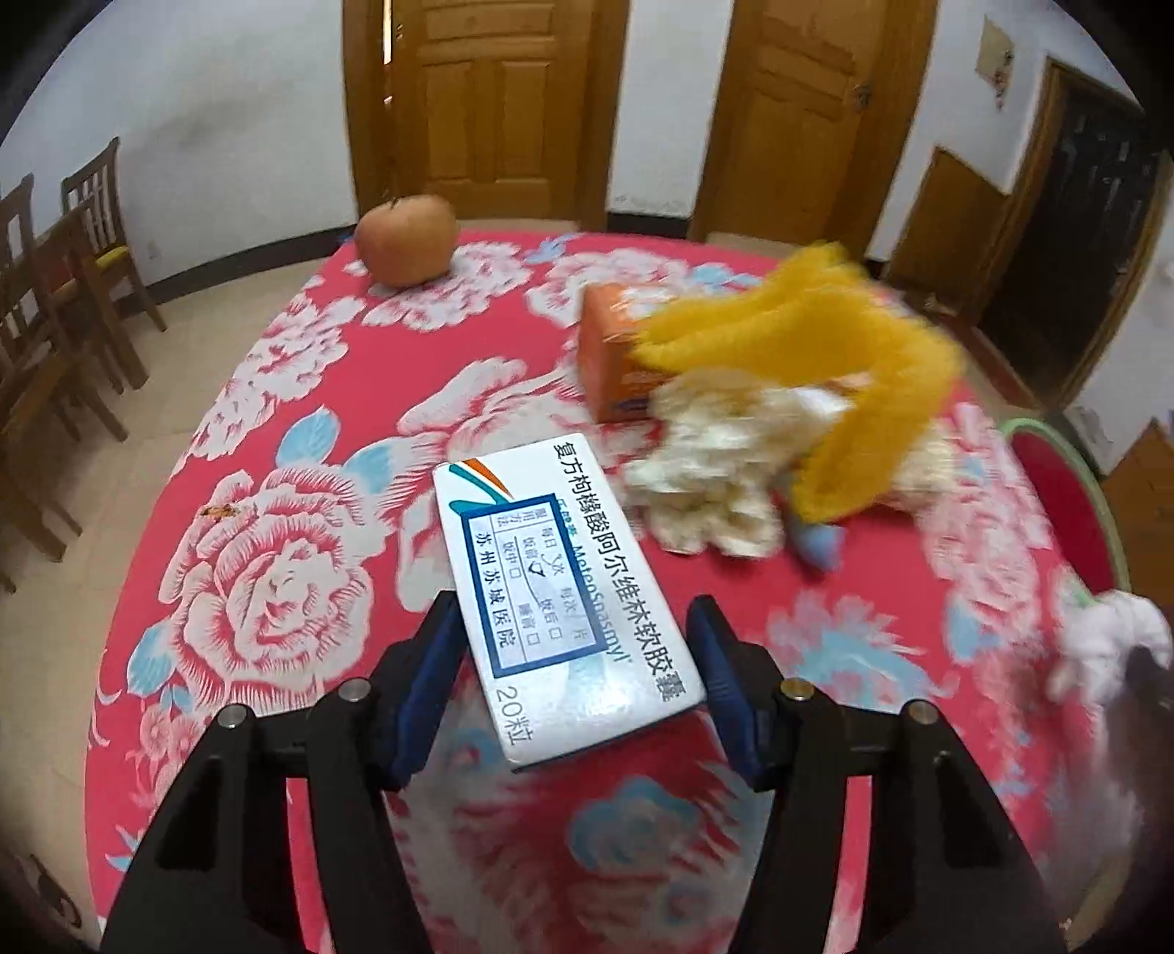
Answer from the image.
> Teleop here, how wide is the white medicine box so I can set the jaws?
Roughly 4.9 centimeters.
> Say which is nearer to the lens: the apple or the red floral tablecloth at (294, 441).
The red floral tablecloth.
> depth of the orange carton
Roughly 17.1 centimeters.
